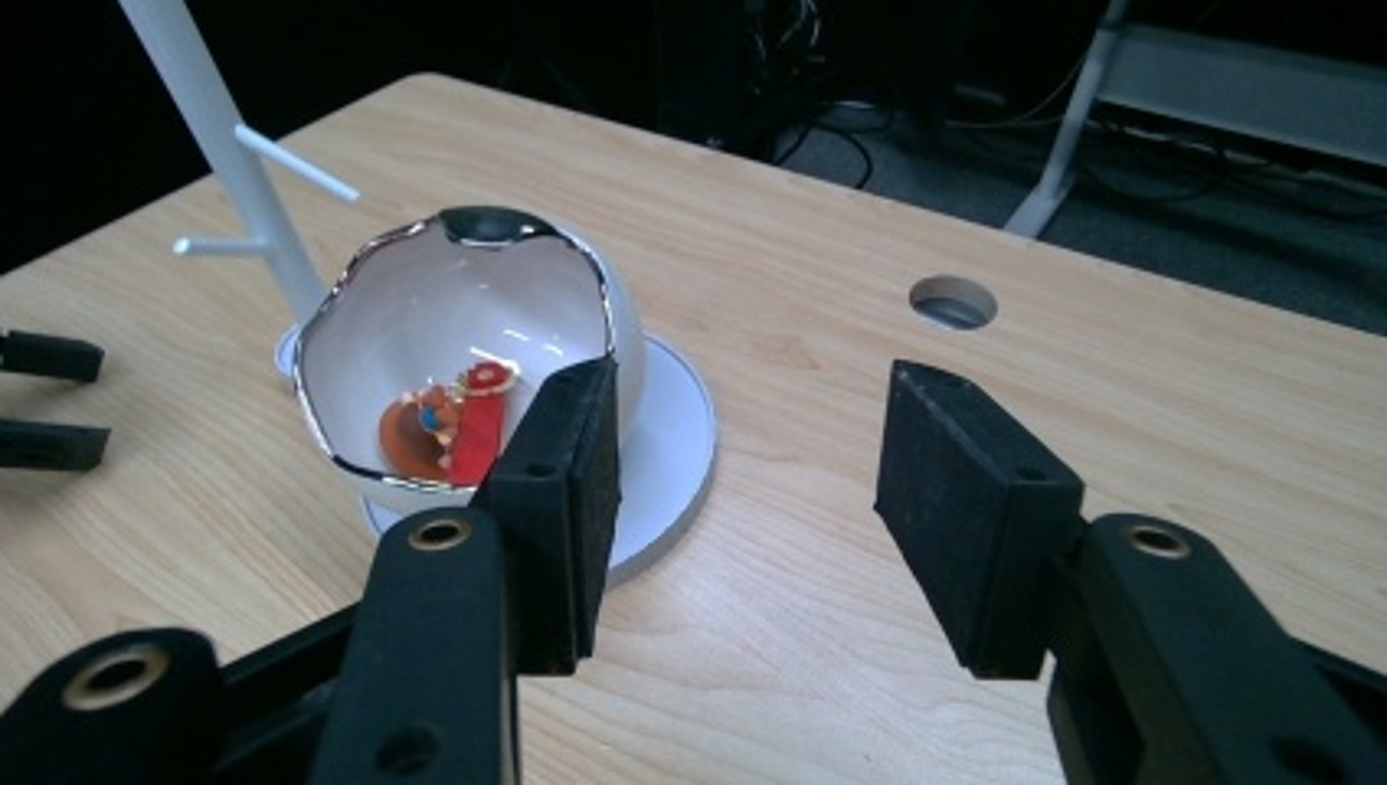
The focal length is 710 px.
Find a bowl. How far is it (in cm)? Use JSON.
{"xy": [475, 289], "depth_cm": 32.9}
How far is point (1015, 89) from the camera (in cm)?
178.0
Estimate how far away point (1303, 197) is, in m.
1.59
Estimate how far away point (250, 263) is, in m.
0.47
